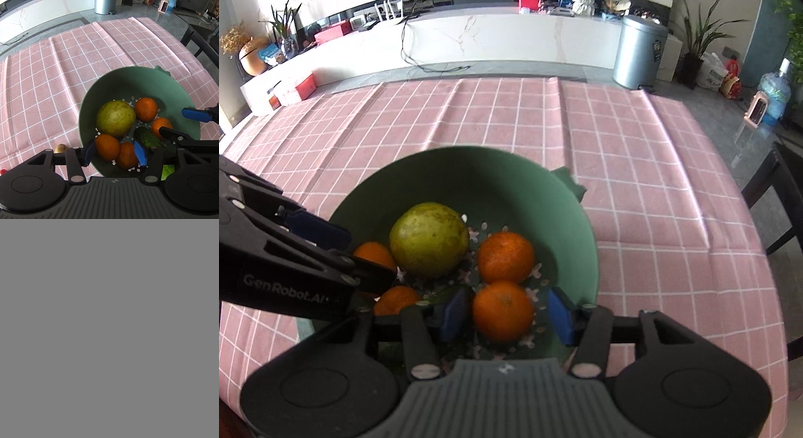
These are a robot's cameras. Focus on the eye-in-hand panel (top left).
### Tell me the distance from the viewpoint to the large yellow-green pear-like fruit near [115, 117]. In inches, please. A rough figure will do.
7 inches

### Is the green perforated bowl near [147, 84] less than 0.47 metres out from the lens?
yes

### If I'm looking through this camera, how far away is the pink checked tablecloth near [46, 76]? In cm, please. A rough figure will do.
28 centimetres

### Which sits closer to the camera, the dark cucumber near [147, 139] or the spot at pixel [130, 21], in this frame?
the dark cucumber near [147, 139]

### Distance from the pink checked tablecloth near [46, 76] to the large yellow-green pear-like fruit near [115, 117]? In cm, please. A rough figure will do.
22 centimetres

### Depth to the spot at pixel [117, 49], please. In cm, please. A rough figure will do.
33 centimetres

